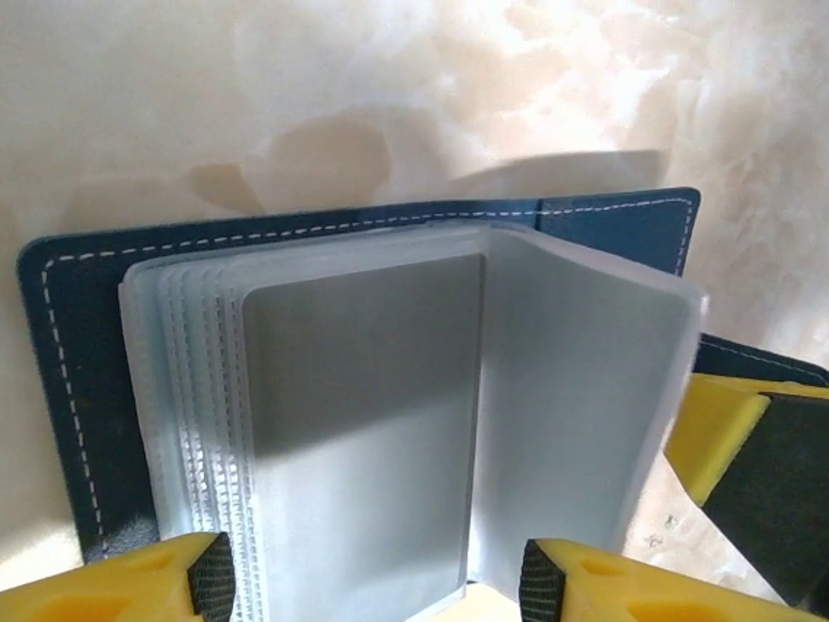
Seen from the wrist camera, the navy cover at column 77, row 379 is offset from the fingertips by 1.9 inches to the left.
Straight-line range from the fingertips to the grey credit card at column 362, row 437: 1.0 inches.
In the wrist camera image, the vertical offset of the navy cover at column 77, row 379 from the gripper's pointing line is 1.1 inches up.
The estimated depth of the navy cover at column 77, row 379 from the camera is 3.7 inches.
